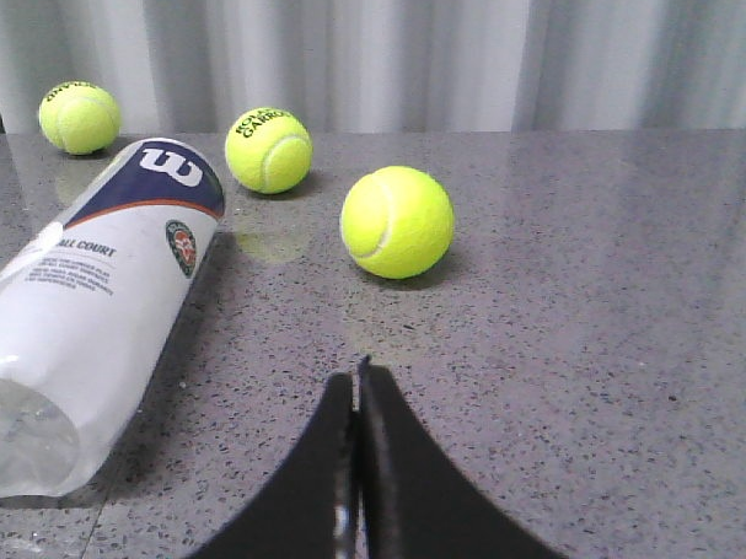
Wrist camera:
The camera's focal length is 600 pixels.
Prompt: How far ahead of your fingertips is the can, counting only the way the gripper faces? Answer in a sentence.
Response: Depth-wise, along the approach, the can lies in front of the fingers by 10.9 cm.

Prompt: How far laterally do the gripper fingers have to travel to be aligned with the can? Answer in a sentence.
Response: The side offset from the fingertips to the can works out to 9.9 cm left.

